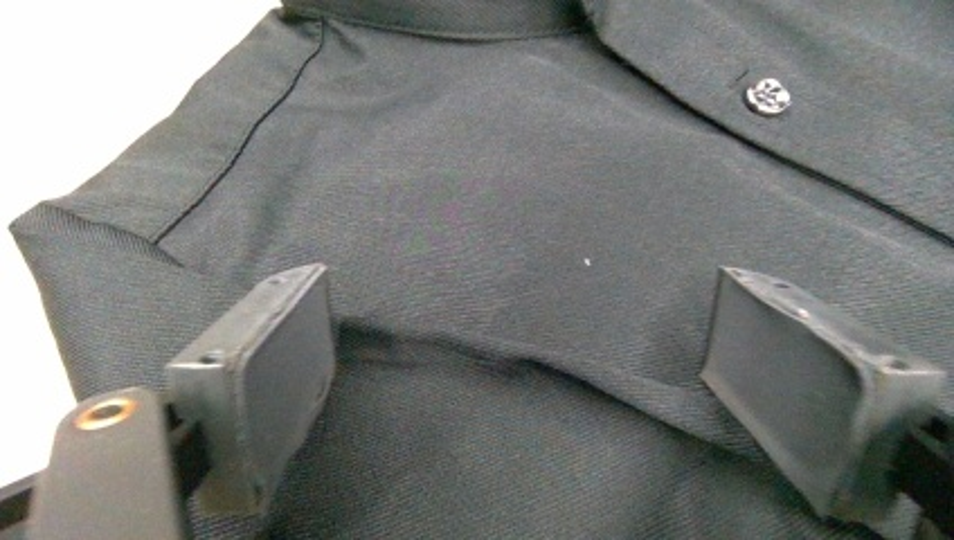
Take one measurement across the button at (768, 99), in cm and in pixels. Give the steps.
Physical size ≈ 1.0 cm
Edges: (754, 85), (779, 111)
Size in the image = √((779 - 754)² + (111 - 85)²) = 36 px
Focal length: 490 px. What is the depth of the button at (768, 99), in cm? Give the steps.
Depth = focal length · physical size / size in the image = 490 · 1.0 / 36 = 13.6 cm
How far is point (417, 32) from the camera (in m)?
0.152
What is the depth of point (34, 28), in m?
0.157
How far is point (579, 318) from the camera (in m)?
0.097
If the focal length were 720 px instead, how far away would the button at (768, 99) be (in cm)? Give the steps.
Depth = focal length · physical size / size in the image = 720 · 1.0 / 36 = 20.0 cm
